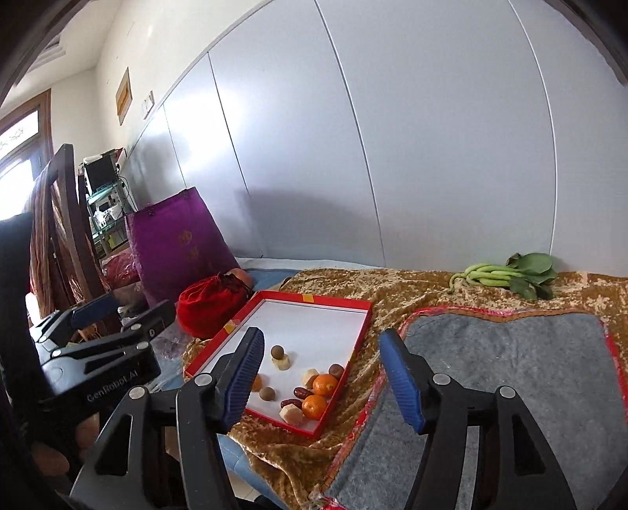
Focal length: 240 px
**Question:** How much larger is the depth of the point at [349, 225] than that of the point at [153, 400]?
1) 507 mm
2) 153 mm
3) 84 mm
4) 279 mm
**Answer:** 1)

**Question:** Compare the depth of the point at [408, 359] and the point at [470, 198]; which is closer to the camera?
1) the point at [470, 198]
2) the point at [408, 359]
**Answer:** 2)

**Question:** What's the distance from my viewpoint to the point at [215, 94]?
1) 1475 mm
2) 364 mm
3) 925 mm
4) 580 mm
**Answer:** 4)

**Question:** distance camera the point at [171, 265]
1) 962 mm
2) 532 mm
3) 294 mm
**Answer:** 2)

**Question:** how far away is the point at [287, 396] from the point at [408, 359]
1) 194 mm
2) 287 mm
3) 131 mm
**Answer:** 2)

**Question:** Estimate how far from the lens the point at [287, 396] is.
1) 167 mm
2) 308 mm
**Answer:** 2)

